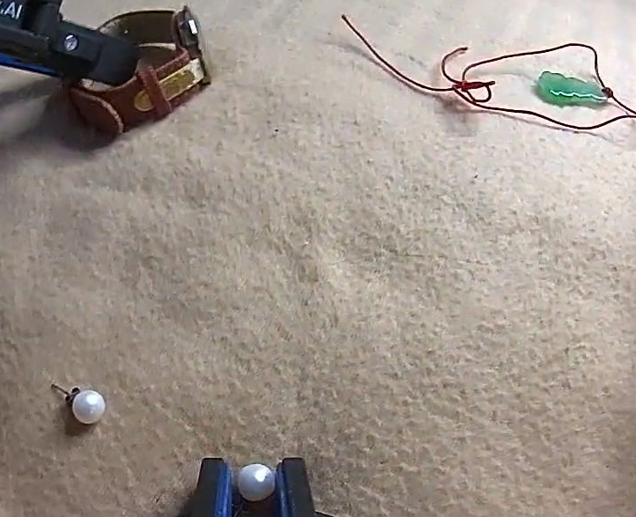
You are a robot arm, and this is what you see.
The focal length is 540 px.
Q1. Is the surface at (28, 260) out past 20 centimetres from the camera?
A1. no

Q2. Check which of the surface at (339, 115) and the white pearl earring located at (255, 483) is farther from the camera.
A2. The surface at (339, 115) is further away.

Q3. How far is the surface at (364, 306) from where the picture was taken?
A3. About 14.5 centimetres.

